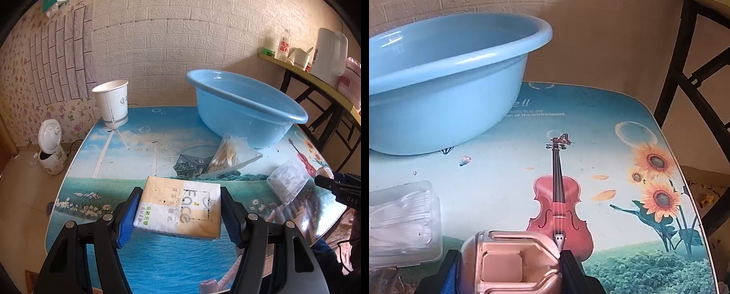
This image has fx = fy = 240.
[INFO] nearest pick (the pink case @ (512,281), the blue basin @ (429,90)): pink case
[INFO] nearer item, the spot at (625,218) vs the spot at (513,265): spot at (513,265)
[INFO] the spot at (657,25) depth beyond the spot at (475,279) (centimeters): 52.5
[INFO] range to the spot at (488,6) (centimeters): 60.8
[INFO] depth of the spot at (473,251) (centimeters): 9.6
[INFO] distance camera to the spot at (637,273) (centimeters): 13.7
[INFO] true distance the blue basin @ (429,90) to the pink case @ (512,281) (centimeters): 13.1
